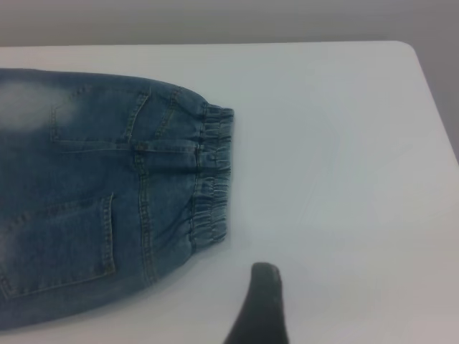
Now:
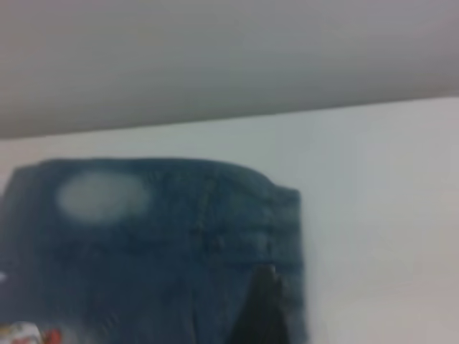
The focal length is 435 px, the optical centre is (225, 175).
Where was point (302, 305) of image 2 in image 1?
[225, 207]
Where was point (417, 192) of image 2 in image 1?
[343, 115]
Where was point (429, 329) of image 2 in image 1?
[342, 228]
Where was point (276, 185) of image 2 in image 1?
[209, 105]
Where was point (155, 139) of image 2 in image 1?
[88, 58]
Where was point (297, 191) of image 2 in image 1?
[230, 110]
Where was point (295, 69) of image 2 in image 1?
out of view
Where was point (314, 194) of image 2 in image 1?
[246, 114]
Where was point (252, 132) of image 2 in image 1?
[189, 58]
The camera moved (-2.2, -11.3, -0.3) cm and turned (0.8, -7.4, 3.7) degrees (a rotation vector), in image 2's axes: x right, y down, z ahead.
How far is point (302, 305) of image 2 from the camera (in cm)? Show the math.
Same point in image 1: (225, 207)
Lens distortion: small
With the camera's turn undone = (225, 207) rotated by (-0.8, 7.4, -3.7) degrees = (284, 212)
Parallax in y = 212 - 305 = -93 px
Pixels from centre = 212 - 175 = 37 px
Depth = (focal length × move down - pixels from centre × move ahead) / parallax = (435 × (-11.3) - 37 × (-0.3)) / (-93) = (-4915.5 - (-11.1)) / (-93) = -4904.4 / (-93) = 52.7 cm
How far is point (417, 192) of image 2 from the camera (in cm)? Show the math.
Same point in image 1: (343, 115)
Lens distortion: small
With the camera's turn undone = (343, 115) rotated by (-0.8, 7.4, -3.7) degrees = (401, 109)
Parallax in y = 109 - 192 = -83 px
Pixels from centre = 109 - 175 = -66 px
Depth = (focal length × move down - pixels from centre × move ahead) / parallax = (435 × (-11.3) - (-66) × (-0.3)) / (-83) = (-4915.5 - 19.8) / (-83) = -4935.3 / (-83) = 59.5 cm
